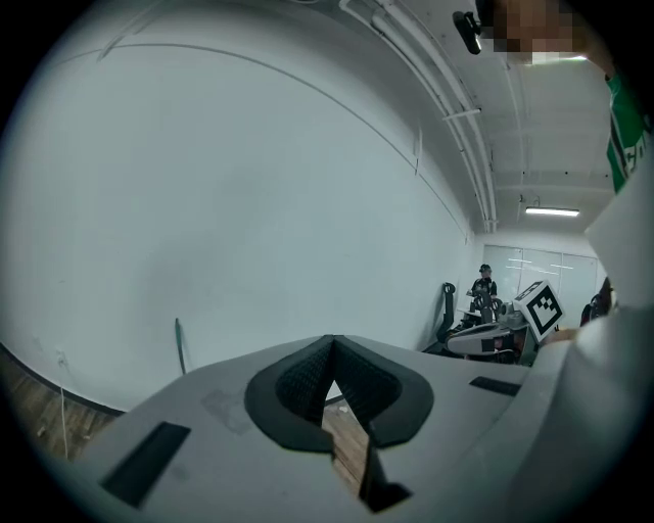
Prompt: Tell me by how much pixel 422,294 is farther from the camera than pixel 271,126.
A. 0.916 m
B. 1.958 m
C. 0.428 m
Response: A. 0.916 m

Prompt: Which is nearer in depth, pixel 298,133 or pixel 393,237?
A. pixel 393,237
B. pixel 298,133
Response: B. pixel 298,133

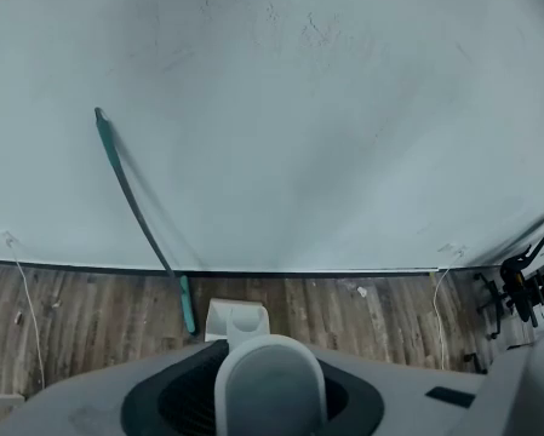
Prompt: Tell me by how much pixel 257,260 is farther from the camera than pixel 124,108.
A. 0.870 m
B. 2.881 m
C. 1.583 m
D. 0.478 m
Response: D. 0.478 m

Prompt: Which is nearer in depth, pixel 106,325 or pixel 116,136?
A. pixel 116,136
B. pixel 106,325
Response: A. pixel 116,136

